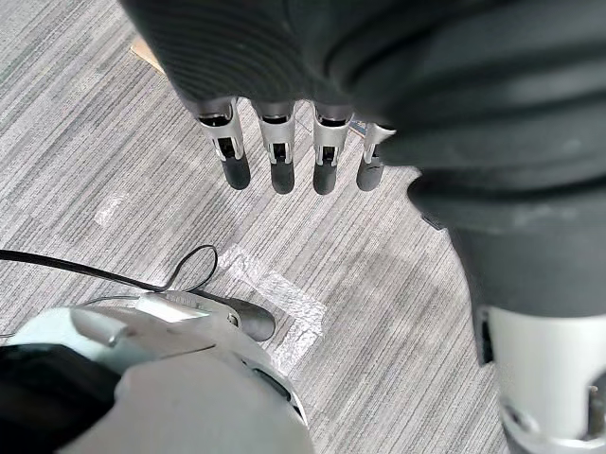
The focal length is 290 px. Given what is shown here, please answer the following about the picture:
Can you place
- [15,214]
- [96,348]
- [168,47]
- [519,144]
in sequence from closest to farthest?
[519,144] < [168,47] < [96,348] < [15,214]

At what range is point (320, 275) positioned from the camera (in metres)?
0.574

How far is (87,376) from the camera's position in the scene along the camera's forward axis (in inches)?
4.43

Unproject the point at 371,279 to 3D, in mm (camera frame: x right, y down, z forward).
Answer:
(120, 85, 586)

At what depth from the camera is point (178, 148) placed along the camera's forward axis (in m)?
0.585

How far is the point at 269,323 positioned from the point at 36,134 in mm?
589

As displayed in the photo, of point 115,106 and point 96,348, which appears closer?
point 96,348

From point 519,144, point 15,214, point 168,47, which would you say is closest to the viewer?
point 519,144

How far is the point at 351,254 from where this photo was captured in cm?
58.5

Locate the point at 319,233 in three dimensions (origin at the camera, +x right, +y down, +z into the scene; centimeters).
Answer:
(1.4, -1.0, 58.1)

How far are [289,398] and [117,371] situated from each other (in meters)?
0.130

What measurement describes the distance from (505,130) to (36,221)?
0.741 m

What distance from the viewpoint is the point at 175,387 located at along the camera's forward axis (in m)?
0.123

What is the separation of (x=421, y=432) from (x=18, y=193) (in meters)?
0.913

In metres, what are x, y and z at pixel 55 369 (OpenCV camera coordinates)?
(-0.100, 0.051, 0.110)

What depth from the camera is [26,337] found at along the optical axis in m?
0.124

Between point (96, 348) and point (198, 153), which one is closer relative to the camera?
point (96, 348)

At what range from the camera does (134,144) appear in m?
0.577

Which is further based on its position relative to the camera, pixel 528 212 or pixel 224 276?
pixel 224 276

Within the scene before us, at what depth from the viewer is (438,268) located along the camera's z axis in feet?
1.984

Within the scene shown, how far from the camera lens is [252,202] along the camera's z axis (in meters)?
0.585

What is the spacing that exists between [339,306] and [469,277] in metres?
0.532

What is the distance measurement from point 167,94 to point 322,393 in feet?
2.238
